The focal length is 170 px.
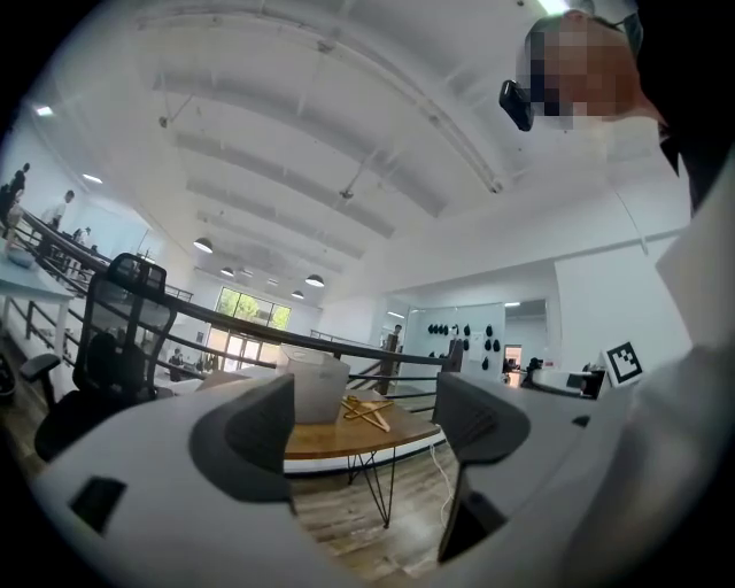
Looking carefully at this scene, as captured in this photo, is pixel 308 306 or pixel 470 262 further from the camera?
pixel 308 306

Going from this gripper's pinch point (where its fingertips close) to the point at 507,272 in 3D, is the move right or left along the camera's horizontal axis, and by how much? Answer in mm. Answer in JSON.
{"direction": "right", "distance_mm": 1797}

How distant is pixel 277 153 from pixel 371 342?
4.61 metres

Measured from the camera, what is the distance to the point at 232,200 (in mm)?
3599

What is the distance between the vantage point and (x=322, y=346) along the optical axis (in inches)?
46.00

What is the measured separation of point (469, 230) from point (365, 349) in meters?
2.38

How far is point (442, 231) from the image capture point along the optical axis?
289.1cm

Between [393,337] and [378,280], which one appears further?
[378,280]

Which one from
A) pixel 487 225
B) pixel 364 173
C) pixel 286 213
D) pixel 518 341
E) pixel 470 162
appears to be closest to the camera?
pixel 470 162

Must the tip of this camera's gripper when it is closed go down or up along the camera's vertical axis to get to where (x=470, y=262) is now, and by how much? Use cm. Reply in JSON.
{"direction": "up", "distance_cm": 46.4}

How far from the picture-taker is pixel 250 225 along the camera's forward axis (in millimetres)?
4685

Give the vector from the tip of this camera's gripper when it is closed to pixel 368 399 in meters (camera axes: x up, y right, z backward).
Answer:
(-0.598, -0.014, -0.837)

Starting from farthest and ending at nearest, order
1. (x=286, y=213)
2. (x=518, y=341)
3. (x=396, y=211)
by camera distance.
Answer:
(x=518, y=341) → (x=286, y=213) → (x=396, y=211)

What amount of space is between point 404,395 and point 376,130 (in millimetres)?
3286

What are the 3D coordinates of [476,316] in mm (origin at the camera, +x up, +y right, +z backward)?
(-616, 2609, -3825)

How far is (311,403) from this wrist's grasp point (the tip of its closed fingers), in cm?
59.0

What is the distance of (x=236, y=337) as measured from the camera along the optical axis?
639.1 centimetres

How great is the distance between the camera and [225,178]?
2985mm

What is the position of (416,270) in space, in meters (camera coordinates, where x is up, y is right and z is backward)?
(0.391, 0.886, -3.178)

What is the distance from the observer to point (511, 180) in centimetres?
177.4

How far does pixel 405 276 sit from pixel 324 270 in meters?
4.05

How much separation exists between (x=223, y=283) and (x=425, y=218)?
7.58m

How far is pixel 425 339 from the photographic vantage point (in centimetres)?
482.4

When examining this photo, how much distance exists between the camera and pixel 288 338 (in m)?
1.06

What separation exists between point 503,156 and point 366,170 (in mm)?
1966

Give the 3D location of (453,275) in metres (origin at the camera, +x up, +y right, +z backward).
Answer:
(0.243, 1.259, -2.448)

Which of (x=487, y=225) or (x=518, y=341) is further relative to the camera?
(x=518, y=341)
